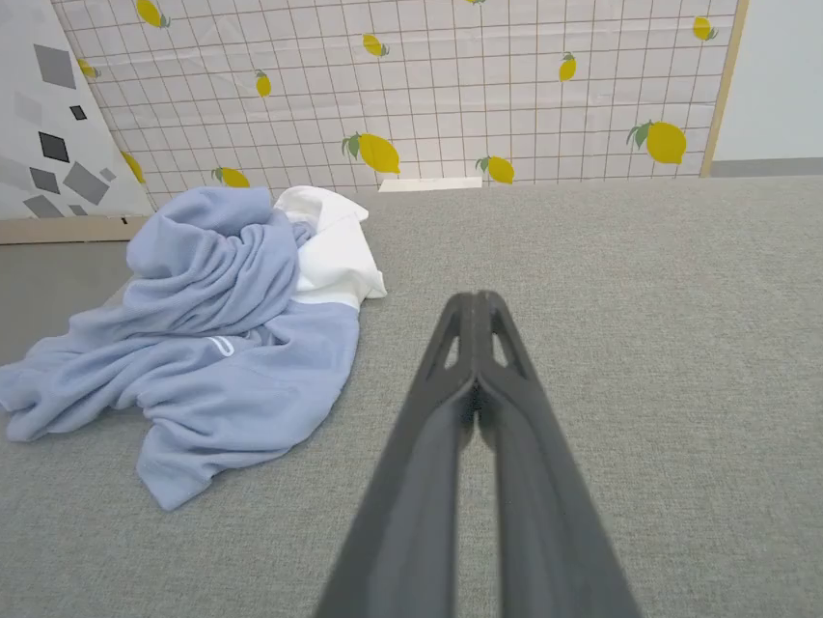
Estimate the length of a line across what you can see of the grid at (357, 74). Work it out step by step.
Physical span ≈ 118.7 cm
Edge pixels: (101, 74), (720, 74)
Apparent span = 720 - 101 = 619 px
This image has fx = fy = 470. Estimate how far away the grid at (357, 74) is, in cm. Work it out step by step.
Distance = focal length × physical span / apparent span = 470 × 118.7 / 619 = 90.1 cm
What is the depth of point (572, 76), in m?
0.868
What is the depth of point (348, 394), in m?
0.273
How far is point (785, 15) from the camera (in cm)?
93.2
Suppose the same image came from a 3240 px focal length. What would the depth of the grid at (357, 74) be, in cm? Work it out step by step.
Distance = focal length × physical span / apparent span = 3240 × 118.7 / 619 = 621.3 cm
